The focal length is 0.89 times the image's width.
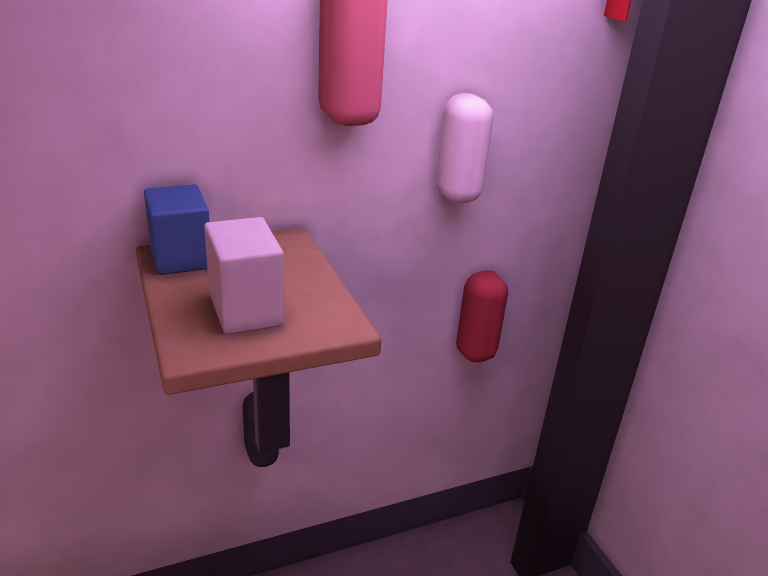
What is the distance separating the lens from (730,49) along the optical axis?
1696mm

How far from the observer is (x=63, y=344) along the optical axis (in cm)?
179.6

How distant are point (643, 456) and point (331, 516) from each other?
1.12 meters

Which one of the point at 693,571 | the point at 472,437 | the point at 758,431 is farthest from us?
the point at 472,437

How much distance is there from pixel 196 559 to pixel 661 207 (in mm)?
1896

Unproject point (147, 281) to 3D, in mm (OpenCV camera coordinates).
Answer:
(-548, -15, 1586)

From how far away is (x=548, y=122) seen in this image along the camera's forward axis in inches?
80.21

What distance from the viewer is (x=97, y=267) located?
5.672 feet

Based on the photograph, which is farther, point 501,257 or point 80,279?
point 501,257

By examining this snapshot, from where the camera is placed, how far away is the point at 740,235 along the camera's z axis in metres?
1.77

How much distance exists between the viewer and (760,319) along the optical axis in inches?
68.82

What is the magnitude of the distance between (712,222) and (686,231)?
0.311 feet

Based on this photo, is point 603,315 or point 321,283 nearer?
point 321,283

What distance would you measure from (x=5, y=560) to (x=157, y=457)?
54.4 centimetres

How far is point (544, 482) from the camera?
7.686 feet

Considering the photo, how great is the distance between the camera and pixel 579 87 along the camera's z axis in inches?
79.45

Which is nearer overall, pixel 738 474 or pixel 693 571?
pixel 738 474

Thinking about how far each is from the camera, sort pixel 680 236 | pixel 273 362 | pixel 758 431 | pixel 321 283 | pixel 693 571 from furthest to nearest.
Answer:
1. pixel 693 571
2. pixel 680 236
3. pixel 758 431
4. pixel 321 283
5. pixel 273 362

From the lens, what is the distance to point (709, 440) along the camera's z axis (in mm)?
1961

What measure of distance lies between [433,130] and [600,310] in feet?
2.33

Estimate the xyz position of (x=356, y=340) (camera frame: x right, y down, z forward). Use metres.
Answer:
(-0.058, 0.110, 1.434)

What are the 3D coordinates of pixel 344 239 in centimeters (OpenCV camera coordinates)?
(-11.3, -13.9, 196.7)

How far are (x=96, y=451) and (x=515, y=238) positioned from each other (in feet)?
4.70
